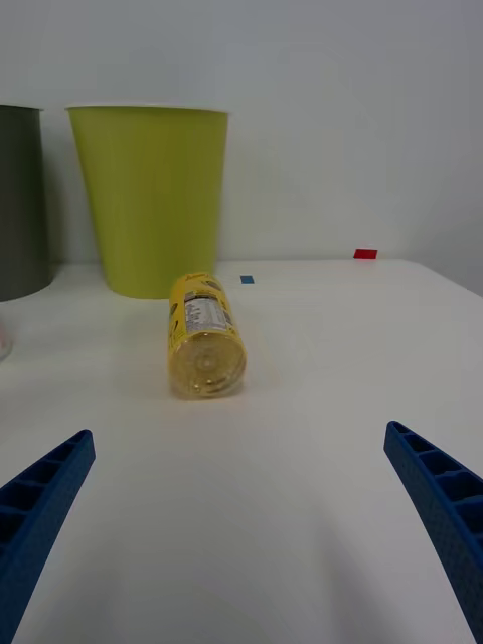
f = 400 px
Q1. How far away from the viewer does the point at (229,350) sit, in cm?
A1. The depth is 31.6 centimeters.

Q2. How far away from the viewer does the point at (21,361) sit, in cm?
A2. The depth is 37.9 centimeters.

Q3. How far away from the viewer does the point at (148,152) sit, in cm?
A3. The depth is 43.5 centimeters.

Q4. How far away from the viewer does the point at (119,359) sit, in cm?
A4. The depth is 38.9 centimeters.

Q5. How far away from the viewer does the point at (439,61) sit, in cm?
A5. The depth is 59.8 centimeters.

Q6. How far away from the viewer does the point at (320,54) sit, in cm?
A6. The depth is 57.2 centimeters.

